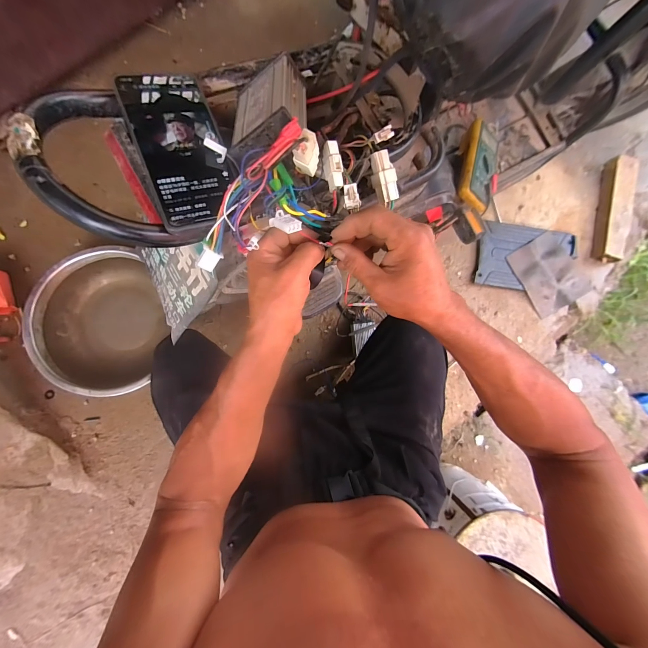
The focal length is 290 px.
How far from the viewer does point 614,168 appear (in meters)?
1.022

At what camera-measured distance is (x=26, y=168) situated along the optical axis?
0.695ft

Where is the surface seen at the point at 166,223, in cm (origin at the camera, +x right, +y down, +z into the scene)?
(-13.9, -8.8, 25.1)

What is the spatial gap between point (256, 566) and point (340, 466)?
0.619 ft

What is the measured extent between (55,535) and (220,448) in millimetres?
851

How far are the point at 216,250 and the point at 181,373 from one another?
1.140 ft

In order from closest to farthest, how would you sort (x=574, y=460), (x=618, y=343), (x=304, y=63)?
1. (x=574, y=460)
2. (x=304, y=63)
3. (x=618, y=343)

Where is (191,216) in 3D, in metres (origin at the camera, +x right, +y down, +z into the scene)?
(-0.120, -0.097, 0.258)

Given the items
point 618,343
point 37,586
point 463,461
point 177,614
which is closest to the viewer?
point 177,614

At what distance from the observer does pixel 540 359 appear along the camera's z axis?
1.004m

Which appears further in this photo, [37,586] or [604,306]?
[604,306]

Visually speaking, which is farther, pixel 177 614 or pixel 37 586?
pixel 37 586

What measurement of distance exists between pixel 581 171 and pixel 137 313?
1623mm

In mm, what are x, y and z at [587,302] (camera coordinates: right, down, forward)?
(917, -73, 991)

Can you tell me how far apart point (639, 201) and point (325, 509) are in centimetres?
156.3

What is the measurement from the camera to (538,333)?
956mm

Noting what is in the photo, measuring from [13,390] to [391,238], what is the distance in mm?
1056

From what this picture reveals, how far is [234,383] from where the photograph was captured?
0.301 metres

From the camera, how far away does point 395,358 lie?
0.593 m

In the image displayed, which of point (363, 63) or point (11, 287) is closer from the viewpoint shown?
point (363, 63)

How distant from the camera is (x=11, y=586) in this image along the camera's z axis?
2.430 ft

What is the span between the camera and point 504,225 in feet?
3.134

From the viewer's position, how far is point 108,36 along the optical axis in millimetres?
815
